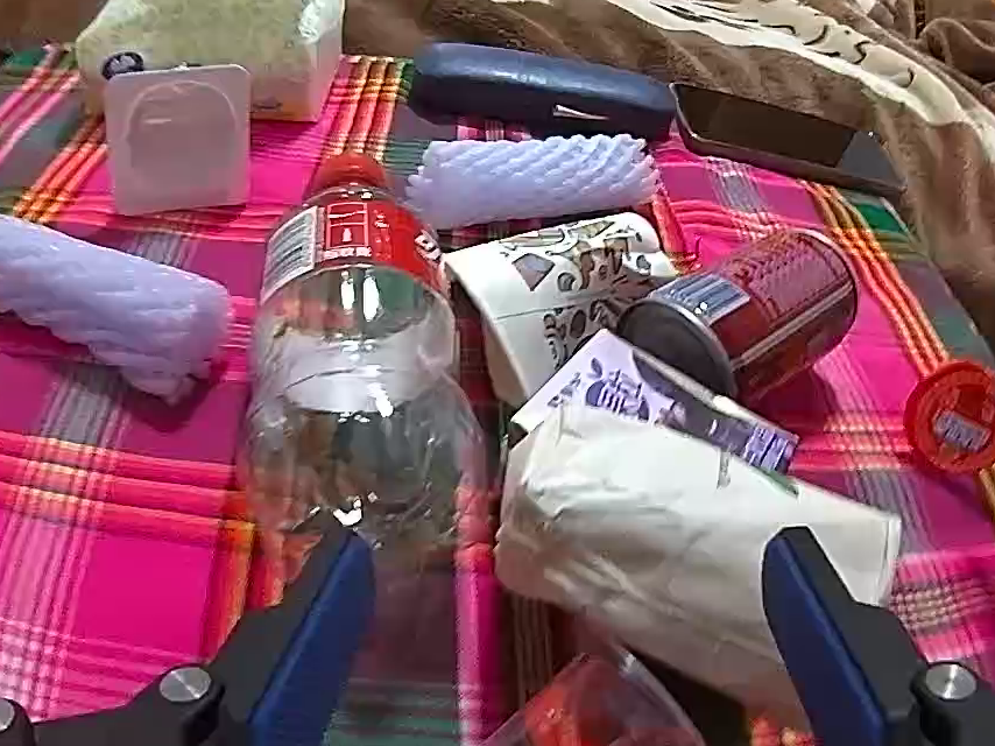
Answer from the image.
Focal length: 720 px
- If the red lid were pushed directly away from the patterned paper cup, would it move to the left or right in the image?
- right
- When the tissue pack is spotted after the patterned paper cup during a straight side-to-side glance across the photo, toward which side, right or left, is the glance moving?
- left
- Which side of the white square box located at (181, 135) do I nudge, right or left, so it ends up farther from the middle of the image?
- right
